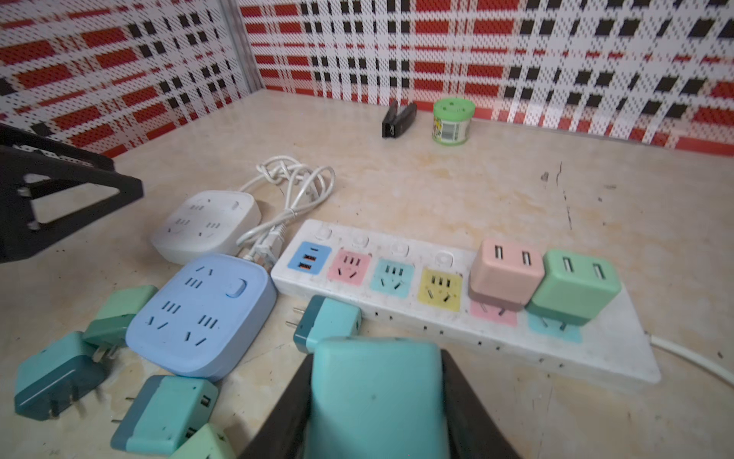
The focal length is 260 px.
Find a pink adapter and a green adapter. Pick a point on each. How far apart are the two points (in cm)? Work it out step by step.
Pink adapter: pixel (507, 274), depth ≈ 17.7 cm
Green adapter: pixel (574, 288), depth ≈ 16.7 cm
Gap across the image ≈ 3.9 cm
Depth gap = 17.7 - 16.7 = 1.0 cm
Straight-line distance = √(gap across the image² + depth gap²) = √(3.9² + 1.0²) = 4.0 cm
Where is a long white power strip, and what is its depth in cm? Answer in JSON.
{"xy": [397, 306], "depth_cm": 21.1}
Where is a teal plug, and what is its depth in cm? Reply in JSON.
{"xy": [377, 381], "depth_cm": 7.6}
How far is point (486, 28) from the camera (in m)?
0.471
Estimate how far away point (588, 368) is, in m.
0.175
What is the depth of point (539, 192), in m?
0.343
